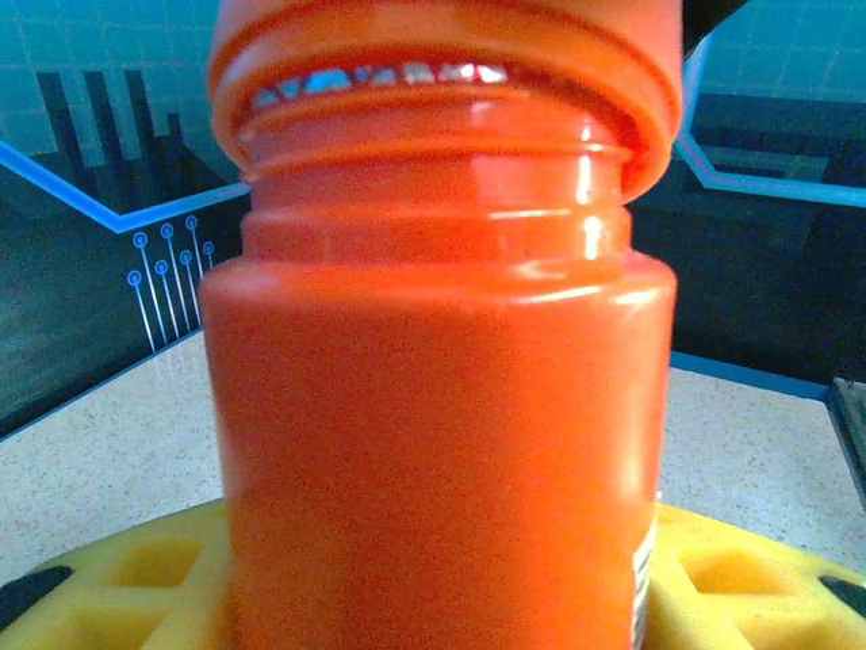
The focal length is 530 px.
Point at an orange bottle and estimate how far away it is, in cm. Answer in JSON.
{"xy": [437, 324], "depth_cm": 4.3}
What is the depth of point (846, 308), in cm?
56.8
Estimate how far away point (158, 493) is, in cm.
42.4
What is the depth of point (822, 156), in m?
0.52
